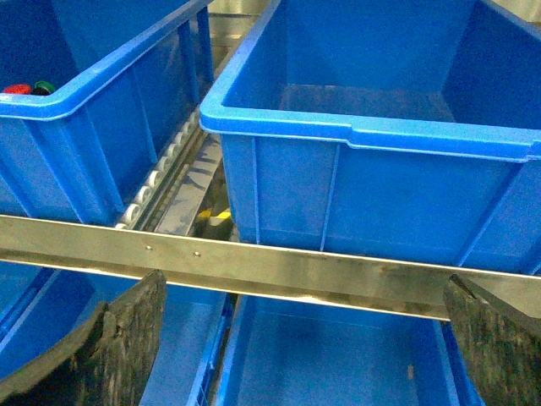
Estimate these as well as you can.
Q1. Camera-to-point column 162, row 243 range? In centimetres, please. Format: JSON
A1. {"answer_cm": 34.7}

Q2. Quick one: depth of point column 524, row 270? In centimetres, please. Format: JSON
A2. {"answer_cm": 32.1}

Q3. Tell me the distance from the viewpoint to point column 429, row 173. In centimetres, please. Format: JSON
A3. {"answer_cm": 25.4}

